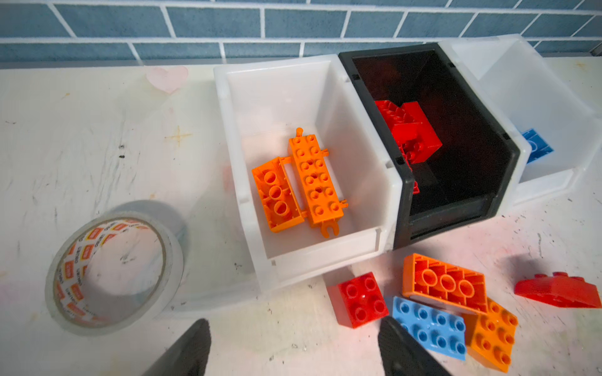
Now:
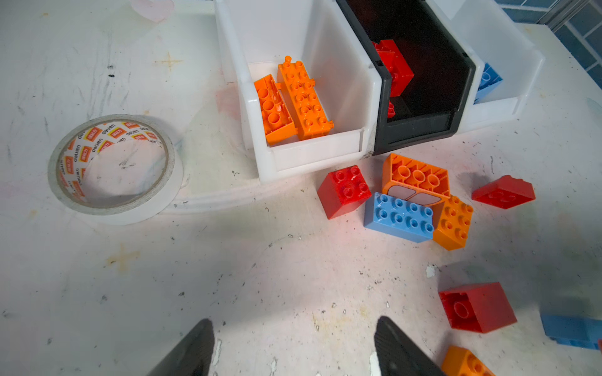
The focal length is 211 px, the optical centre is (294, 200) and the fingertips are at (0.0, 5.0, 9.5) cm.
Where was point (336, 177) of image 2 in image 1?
[346, 291]
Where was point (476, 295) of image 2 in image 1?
out of view
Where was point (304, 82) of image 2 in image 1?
[315, 159]
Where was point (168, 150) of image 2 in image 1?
[166, 253]
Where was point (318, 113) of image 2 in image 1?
[330, 198]
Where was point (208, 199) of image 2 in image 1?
[207, 298]
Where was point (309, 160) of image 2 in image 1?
[316, 265]
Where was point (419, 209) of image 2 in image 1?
[448, 322]
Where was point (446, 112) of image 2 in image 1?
[483, 196]
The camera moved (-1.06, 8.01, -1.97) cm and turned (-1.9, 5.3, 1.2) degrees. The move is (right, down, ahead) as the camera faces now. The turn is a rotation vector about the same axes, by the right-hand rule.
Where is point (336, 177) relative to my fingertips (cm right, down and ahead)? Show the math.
Same point in image 1: (346, 291)
Lens distortion: small
With the camera's turn undone = (346, 291) rotated by (1.9, -5.3, -1.2) degrees = (327, 280)
Shift in y = 280 - 177 = 103 px
Pixels from centre = 280 - 200 = 80 px
Depth = (focal length · move down - pixels from centre · move ahead) / shift = (211 · 8.01 - 80 · (-1.97)) / 103 = (1690.11 - (-157.6)) / 103 = 1847.71 / 103 = 17.9 cm
Right of the camera = (x - centre x) · depth / focal length = (336 - 294) · 17.9 / 211 = 3.6 cm
Down from the camera = (y - centre y) · depth / focal length = (177 - 200) · 17.9 / 211 = -2.0 cm
Offset = (right, down, depth) - fingertips = (3.6, -2.0, 17.9) - (0.0, 5.0, 9.5) = (3.6, -7.0, 8.4) cm
Between the fingers? no
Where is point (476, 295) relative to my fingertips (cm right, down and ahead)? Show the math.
Same point in image 1: out of view, so can't triangulate
Depth ≈ 18.4 cm
Right of the camera ≈ 16.0 cm
Down from the camera ≈ 7.7 cm
Offset = (right, down, depth) - fingertips = (16.0, 7.7, 18.4) - (0.0, 5.0, 9.5) = (16.0, 2.7, 8.9) cm
Between the fingers? no
